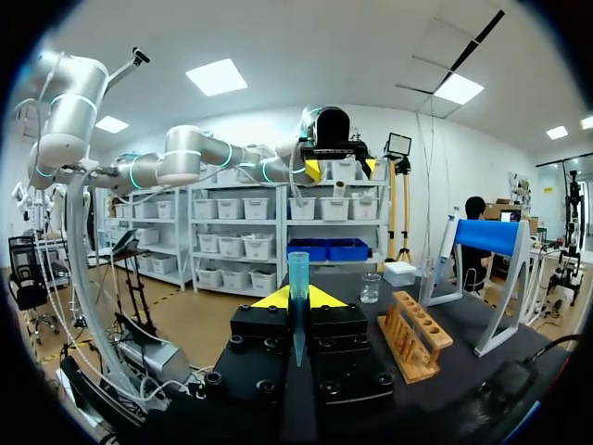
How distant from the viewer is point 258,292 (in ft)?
6.878

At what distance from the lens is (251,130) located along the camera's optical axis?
2636mm

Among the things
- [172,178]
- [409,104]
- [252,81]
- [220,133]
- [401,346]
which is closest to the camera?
[401,346]

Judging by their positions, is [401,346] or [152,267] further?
[152,267]

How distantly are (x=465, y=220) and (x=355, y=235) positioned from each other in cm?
214.9

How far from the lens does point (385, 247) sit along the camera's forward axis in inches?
91.38

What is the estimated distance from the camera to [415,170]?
2.405 metres

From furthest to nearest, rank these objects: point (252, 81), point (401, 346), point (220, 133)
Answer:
point (220, 133), point (252, 81), point (401, 346)

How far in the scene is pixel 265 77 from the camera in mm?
1890

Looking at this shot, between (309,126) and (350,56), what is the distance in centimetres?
184.6

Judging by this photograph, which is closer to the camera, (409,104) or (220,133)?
(409,104)

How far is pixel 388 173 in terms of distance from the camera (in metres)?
1.927

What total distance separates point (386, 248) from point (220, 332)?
2.123m

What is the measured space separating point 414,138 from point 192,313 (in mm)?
3653

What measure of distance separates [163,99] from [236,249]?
2418 mm

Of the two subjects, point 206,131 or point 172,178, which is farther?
point 206,131

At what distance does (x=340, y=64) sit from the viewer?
1626 millimetres

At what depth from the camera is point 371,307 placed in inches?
20.46

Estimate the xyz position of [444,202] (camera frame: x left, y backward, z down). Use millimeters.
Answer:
(-2170, -2362, -209)

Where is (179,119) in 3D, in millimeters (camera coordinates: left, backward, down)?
(2095, -2604, -1684)

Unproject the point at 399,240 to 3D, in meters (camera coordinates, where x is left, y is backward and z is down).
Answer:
(-1.335, -2.374, 0.323)

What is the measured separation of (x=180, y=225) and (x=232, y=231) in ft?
2.519

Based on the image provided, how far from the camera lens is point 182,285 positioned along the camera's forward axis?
7.106ft
